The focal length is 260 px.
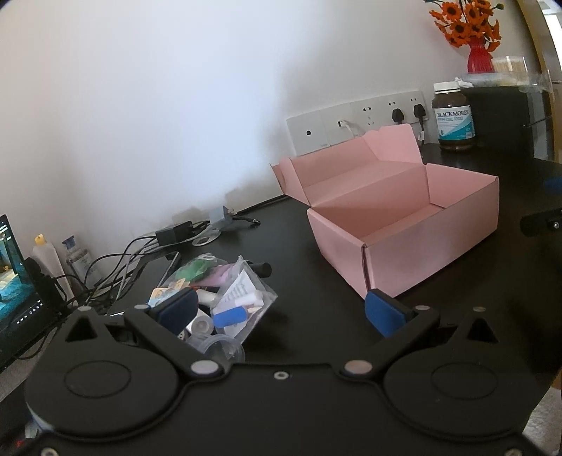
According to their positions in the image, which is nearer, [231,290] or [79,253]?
[231,290]

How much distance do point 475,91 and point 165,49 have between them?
0.72 metres

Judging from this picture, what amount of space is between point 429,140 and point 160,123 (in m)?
0.69

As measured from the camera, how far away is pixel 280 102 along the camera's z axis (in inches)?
20.97

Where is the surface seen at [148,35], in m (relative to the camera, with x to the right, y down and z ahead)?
(-0.302, -0.432, 0.408)

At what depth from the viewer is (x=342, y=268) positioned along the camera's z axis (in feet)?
0.76

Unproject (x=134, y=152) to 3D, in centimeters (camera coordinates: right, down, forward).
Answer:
(-31.9, -16.5, 48.3)

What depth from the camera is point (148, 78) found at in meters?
0.44

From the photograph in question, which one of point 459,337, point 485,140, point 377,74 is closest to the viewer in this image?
point 459,337

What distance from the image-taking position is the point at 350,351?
0.535 feet

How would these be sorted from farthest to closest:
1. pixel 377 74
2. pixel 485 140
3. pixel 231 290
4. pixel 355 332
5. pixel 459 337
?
1. pixel 377 74
2. pixel 485 140
3. pixel 231 290
4. pixel 355 332
5. pixel 459 337

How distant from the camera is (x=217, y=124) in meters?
0.51

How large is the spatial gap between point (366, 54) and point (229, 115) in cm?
38.6

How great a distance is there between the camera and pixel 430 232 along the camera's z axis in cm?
17.9

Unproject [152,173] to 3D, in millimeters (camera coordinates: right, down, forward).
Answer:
(-282, -120, 507)

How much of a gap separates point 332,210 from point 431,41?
0.74m

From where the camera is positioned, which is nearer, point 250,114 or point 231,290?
point 231,290

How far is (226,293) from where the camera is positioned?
0.755 ft

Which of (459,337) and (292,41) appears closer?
(459,337)

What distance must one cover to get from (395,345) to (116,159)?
600 mm

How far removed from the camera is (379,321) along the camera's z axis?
11.6cm

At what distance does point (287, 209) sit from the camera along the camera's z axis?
47.9cm

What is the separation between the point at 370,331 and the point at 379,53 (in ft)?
2.22
